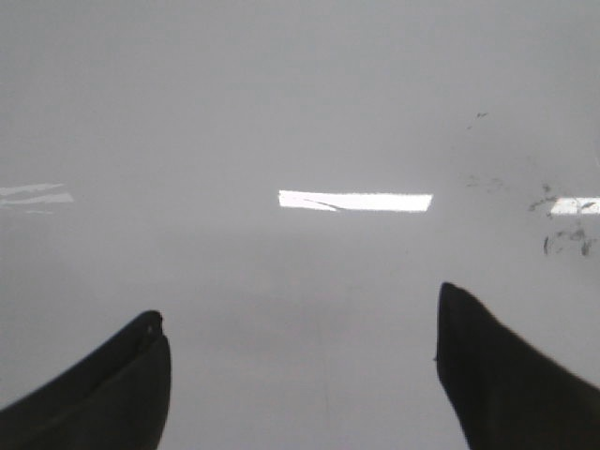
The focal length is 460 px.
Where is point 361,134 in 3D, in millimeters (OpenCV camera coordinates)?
(53, -66, 382)

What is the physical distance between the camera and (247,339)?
0.38 metres

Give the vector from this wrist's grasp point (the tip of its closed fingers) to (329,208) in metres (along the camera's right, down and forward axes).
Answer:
(0.024, -0.037, 0.266)

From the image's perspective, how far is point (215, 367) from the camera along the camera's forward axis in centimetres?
38.4

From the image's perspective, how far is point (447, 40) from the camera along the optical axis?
1.251ft

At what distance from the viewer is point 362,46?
382mm

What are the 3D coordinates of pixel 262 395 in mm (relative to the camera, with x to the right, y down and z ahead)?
(-28, 149, 382)

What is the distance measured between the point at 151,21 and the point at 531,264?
14.56 inches

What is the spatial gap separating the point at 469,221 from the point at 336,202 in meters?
0.11

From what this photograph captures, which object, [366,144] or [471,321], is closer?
[471,321]

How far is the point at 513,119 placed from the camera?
38.1cm

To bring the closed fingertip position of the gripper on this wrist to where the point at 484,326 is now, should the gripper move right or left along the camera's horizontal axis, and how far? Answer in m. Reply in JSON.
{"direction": "right", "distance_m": 0.036}

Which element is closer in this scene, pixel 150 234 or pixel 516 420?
pixel 516 420

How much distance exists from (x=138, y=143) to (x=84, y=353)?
0.597 feet

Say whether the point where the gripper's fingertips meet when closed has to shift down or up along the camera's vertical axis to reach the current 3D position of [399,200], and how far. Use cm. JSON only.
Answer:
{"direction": "up", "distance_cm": 4.4}

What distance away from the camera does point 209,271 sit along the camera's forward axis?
0.38 metres

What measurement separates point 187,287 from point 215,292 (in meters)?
0.02

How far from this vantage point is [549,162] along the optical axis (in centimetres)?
38.1

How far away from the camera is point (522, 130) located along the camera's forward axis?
38.1 centimetres

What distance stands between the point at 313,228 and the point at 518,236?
16.8 cm

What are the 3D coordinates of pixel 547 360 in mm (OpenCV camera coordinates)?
(45, 26, 83)

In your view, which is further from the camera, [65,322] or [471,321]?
[65,322]

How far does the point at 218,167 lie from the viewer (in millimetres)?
384

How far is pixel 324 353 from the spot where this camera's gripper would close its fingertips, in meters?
0.28

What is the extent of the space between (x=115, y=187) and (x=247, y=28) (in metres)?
0.17
